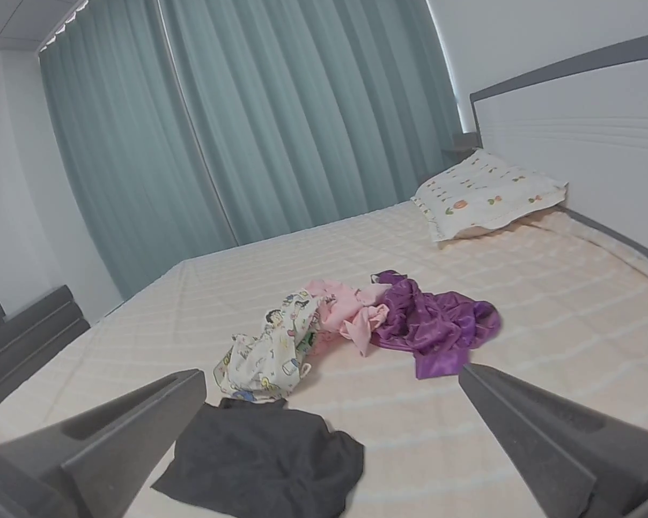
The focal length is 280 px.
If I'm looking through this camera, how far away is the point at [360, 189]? 5.8 ft
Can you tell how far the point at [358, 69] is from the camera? 4.7 ft
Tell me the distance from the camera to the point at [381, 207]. 5.8 ft
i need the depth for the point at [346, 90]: 5.0 ft
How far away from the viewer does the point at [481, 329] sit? 1.5 ft
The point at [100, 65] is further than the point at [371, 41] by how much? 0.7 ft
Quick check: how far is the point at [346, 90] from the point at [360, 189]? 2.1 ft
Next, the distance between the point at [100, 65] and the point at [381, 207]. 8.4 ft
